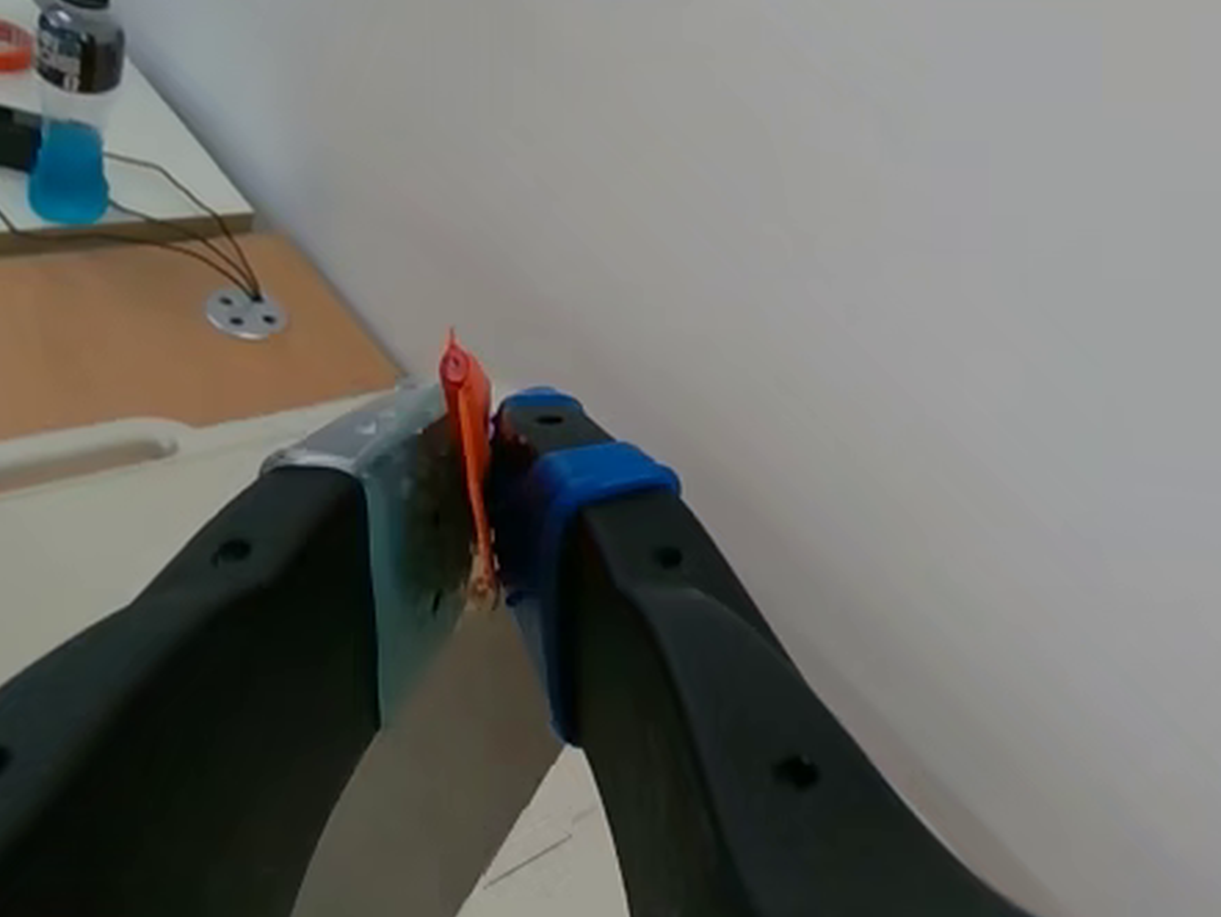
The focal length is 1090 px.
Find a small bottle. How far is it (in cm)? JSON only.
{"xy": [78, 133], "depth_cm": 94.9}
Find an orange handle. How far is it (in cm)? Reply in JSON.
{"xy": [470, 446], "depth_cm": 12.4}
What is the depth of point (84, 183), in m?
0.969
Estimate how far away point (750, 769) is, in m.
0.065
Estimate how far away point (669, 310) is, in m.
0.749
